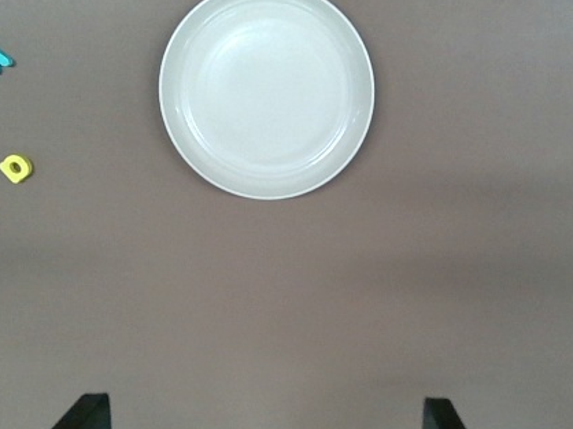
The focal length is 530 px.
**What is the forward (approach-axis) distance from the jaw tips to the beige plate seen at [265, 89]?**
Roughly 14.3 in.

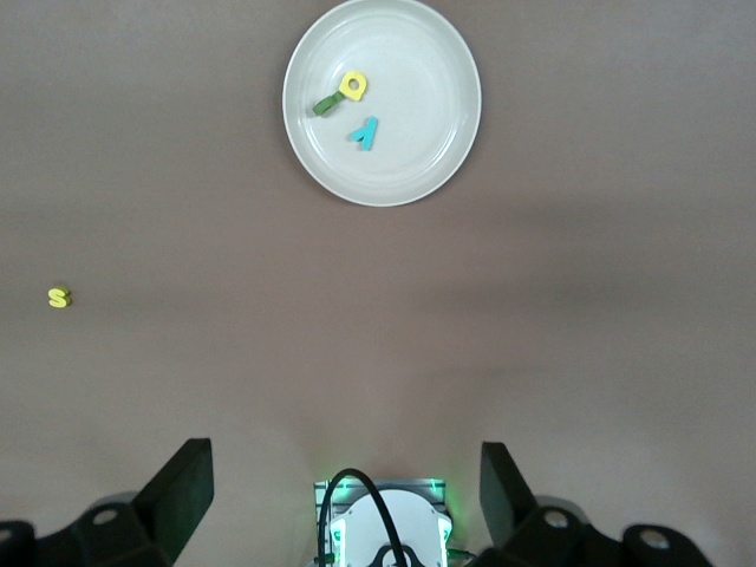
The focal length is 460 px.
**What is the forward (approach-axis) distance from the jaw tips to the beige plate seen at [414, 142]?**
Roughly 13.7 in.

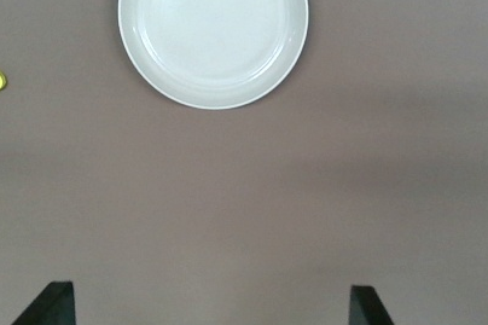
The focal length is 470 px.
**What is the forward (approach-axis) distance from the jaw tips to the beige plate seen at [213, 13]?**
Roughly 14.3 in.

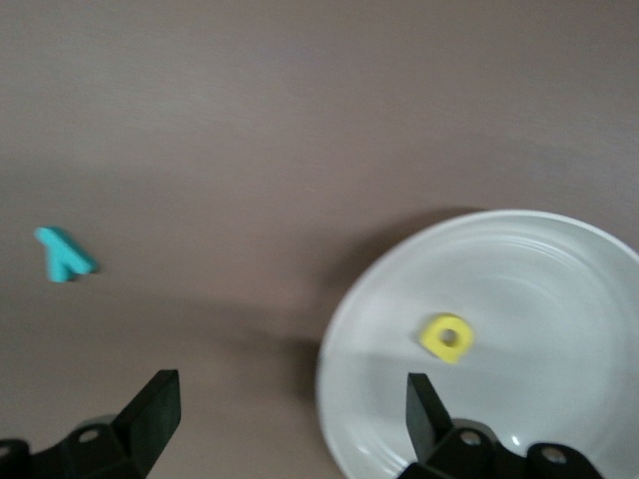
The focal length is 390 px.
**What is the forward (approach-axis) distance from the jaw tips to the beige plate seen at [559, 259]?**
Roughly 2.0 in.

